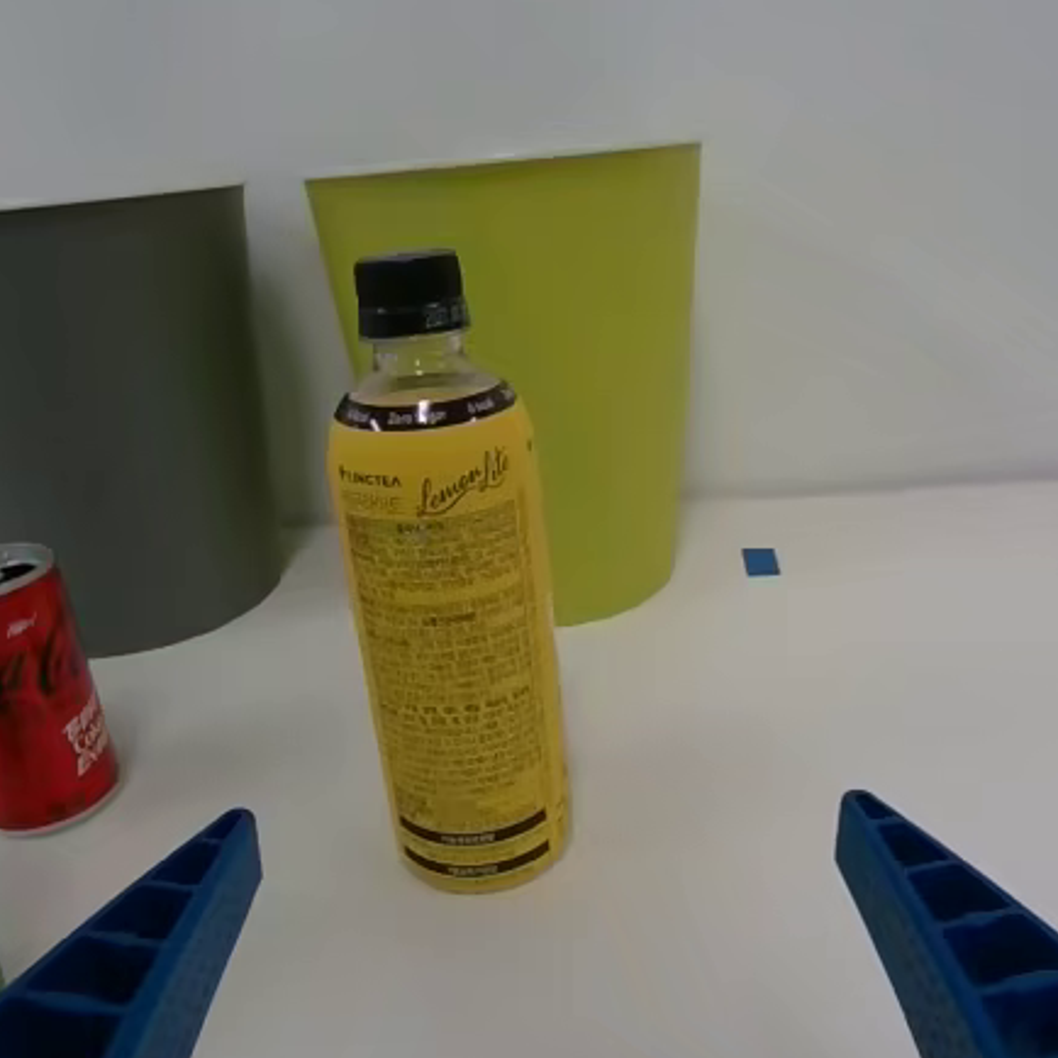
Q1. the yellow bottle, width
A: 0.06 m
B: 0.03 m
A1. A: 0.06 m

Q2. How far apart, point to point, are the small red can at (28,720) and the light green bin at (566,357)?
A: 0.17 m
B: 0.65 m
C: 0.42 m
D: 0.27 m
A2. D: 0.27 m

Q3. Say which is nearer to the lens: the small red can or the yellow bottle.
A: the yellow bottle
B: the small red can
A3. A: the yellow bottle

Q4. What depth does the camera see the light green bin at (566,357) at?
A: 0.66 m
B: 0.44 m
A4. B: 0.44 m

